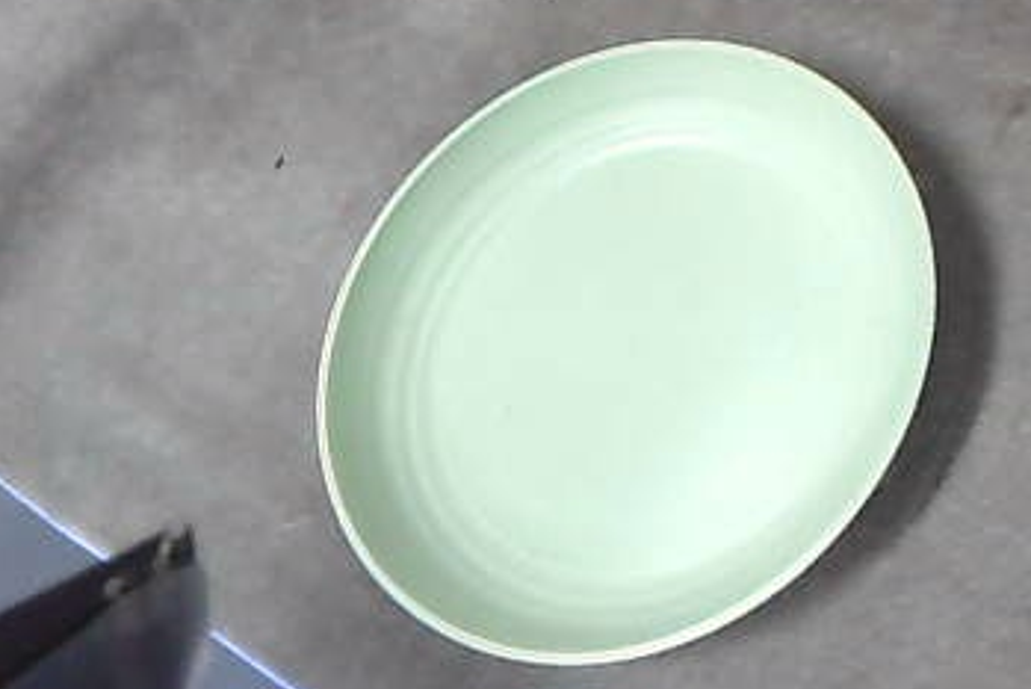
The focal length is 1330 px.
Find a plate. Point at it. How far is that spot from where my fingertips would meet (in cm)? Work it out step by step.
Where the fingertips would meet: pixel (674, 563), depth ≈ 13.4 cm
Plate: pixel (630, 344), depth ≈ 40.9 cm
Forward = object depth - fingertip depth = 40.9 - 13.4 = 27.5 cm
Right of the fingertips ≈ -1.4 cm
Down from the fingertips ≈ -1.4 cm
Straight-line distance = √(forward² + right² + down²) = √(27.5² + (-1.4)² + (-1.4)²) = 27.6 cm
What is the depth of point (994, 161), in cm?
39.7
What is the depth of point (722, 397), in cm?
39.1
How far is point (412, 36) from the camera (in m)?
0.51
